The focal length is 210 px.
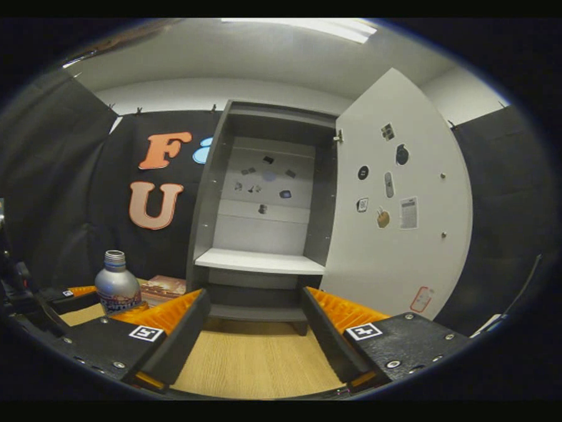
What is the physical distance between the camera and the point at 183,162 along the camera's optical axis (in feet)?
3.156

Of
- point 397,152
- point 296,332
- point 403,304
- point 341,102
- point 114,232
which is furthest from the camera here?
point 341,102

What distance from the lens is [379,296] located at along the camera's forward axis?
0.292 m

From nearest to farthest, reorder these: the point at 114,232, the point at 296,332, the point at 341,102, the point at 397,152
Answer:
the point at 397,152 < the point at 296,332 < the point at 114,232 < the point at 341,102

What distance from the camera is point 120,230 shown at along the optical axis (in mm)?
822

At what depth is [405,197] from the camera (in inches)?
11.10

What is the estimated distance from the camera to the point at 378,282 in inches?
12.19

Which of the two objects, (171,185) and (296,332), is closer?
(296,332)

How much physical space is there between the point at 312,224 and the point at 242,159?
1.411 ft

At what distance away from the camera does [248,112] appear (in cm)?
58.5

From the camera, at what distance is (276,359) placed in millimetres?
424

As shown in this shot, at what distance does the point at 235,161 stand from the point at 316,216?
429 millimetres

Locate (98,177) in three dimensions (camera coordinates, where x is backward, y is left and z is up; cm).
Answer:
(-75.2, 101.5, 23.0)

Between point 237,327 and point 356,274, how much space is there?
1.599 feet

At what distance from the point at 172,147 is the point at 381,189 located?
107.3 centimetres

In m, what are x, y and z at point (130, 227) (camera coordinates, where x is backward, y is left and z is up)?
(-0.845, 0.805, -0.102)

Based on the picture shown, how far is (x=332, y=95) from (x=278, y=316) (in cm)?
236.4

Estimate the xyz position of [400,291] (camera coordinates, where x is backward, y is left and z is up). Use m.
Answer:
(-0.246, -0.193, -0.138)

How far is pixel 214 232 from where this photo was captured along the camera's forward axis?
76.2 cm

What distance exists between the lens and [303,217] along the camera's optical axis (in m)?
0.849

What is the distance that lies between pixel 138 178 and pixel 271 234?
0.812m

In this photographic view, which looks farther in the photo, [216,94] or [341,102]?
[341,102]

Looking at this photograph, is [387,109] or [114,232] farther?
[114,232]
